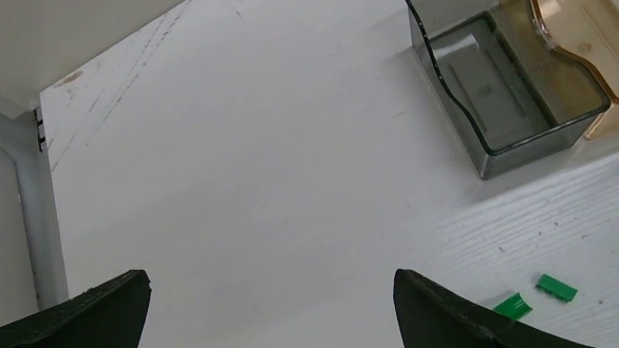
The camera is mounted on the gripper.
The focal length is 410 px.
The small dark green lego seen at (551, 286): left or right of the hand?
1) left 2) right
Answer: 2
With 36 mm more along my pointing direction, would I still be short of the small dark green lego seen at (551, 286)?
1) No 2) Yes
Answer: 2
